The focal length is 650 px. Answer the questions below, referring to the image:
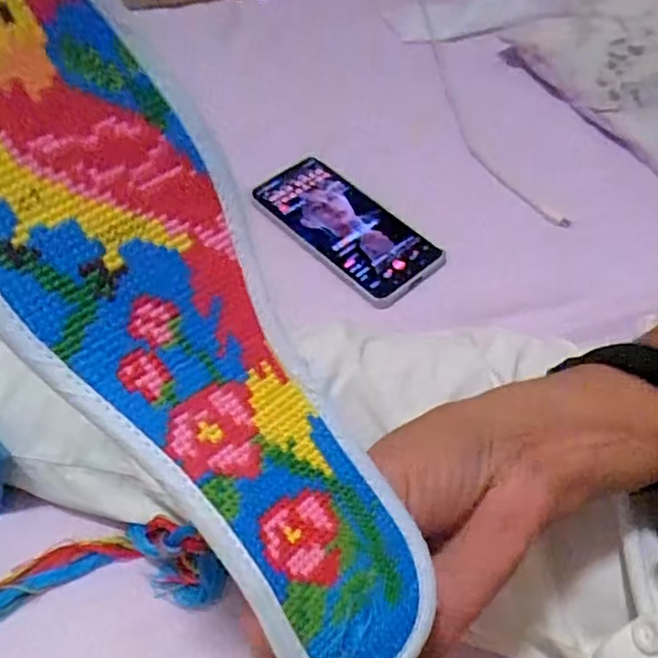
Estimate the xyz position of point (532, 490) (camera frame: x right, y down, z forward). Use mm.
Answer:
(75, 60, 235)

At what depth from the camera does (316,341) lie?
0.35 m

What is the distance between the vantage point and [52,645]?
345 mm

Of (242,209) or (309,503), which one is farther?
(242,209)

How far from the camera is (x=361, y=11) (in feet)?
2.38

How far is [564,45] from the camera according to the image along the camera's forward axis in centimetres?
64.6

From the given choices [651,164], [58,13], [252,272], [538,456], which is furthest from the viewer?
[651,164]

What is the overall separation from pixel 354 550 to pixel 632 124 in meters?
0.55

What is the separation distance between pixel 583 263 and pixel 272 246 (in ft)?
0.83

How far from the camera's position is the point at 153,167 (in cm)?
19.0

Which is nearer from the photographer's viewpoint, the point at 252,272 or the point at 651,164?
the point at 252,272

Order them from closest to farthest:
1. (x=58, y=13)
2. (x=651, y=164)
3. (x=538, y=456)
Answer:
1. (x=58, y=13)
2. (x=538, y=456)
3. (x=651, y=164)

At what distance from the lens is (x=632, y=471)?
0.26 metres

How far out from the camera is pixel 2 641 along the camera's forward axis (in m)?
0.34

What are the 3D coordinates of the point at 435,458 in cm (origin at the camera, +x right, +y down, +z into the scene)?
(3.7, 4.5, 22.4)

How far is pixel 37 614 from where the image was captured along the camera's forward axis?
353 mm

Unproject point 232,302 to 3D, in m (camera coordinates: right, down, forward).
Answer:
(-0.029, -0.008, 0.200)

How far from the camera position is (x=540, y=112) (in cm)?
62.7

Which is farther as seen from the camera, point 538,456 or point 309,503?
point 538,456

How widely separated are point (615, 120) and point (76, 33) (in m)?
0.56

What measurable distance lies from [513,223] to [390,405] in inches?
10.47

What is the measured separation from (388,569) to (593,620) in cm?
17.7
